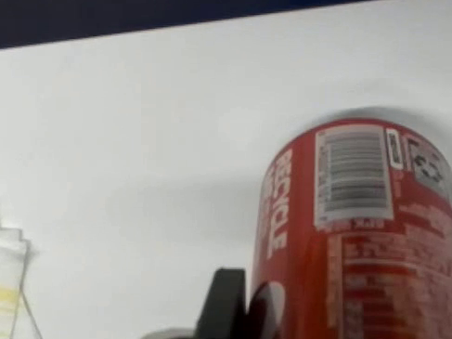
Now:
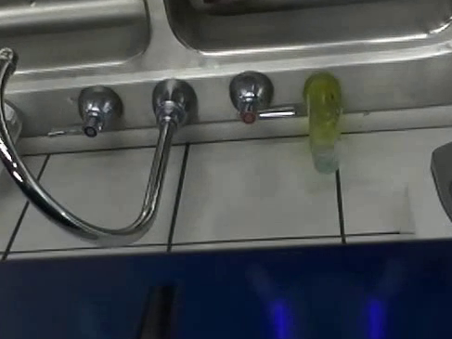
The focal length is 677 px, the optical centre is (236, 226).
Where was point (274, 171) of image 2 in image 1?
out of view
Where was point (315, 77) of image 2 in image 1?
out of view
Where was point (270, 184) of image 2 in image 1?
out of view
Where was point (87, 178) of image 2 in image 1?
out of view
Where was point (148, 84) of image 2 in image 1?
out of view
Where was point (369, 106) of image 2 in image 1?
out of view
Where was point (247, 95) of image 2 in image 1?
out of view
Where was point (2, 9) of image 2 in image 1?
out of view
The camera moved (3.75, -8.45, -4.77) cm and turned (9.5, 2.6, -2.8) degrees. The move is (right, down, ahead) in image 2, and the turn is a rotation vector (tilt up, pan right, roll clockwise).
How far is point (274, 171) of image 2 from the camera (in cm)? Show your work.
In image 1: out of view, so can't triangulate
Depth by eye ~ 88.6 cm
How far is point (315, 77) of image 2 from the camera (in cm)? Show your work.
In image 1: out of view, so can't triangulate
Depth by eye ~ 86.0 cm
